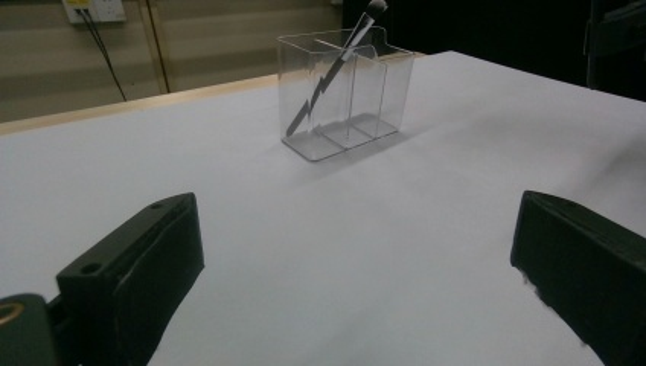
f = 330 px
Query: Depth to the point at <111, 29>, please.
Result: Roughly 118.1 cm from the viewpoint.
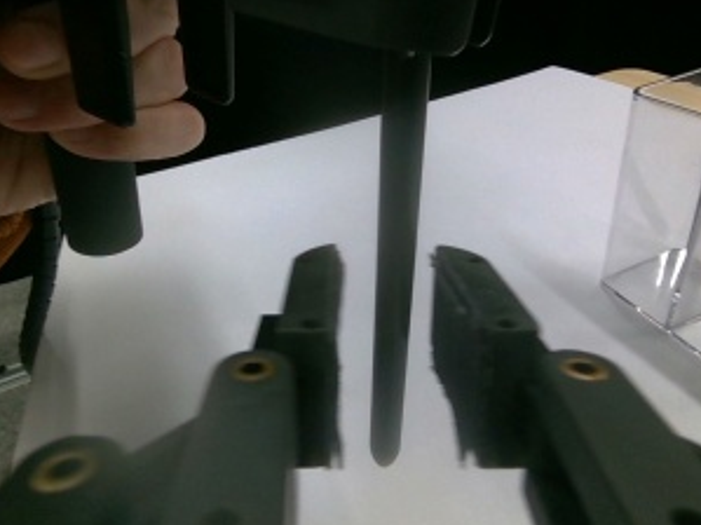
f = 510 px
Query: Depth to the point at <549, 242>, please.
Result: Roughly 29.8 cm from the viewpoint.
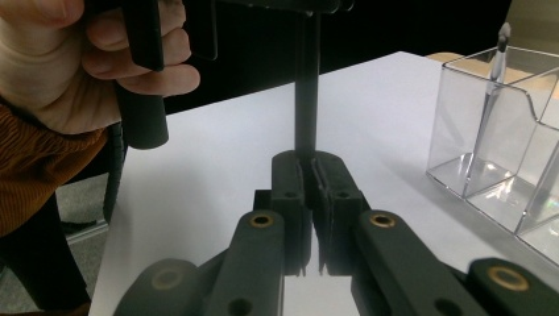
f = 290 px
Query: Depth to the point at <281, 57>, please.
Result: Roughly 84.1 cm from the viewpoint.
